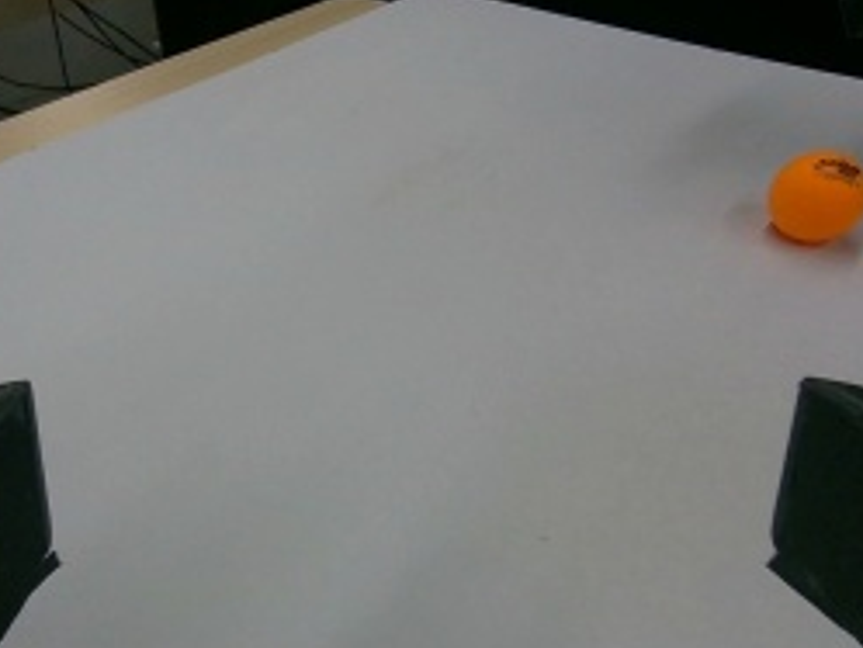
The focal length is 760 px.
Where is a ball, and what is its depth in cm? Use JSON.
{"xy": [819, 195], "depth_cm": 34.4}
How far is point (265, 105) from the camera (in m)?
0.49
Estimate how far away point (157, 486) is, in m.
0.25
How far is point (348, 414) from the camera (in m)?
0.28
